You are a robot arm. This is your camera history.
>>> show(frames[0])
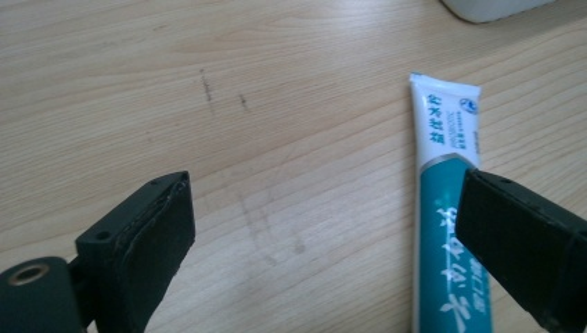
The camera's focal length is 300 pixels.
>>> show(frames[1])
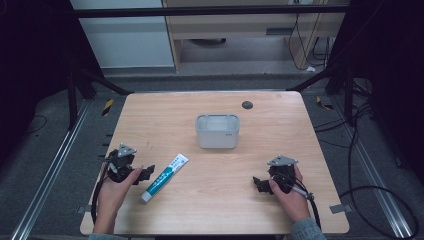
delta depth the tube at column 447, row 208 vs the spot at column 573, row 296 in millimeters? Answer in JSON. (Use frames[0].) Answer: {"answer_mm": 81}
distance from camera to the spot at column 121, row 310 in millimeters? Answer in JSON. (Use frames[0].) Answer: {"answer_mm": 61}
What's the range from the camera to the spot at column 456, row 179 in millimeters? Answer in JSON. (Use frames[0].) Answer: {"answer_mm": 152}
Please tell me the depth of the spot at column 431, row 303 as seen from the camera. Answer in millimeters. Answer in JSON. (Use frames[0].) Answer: {"answer_mm": 127}
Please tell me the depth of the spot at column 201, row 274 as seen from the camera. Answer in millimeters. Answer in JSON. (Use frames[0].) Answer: {"answer_mm": 153}
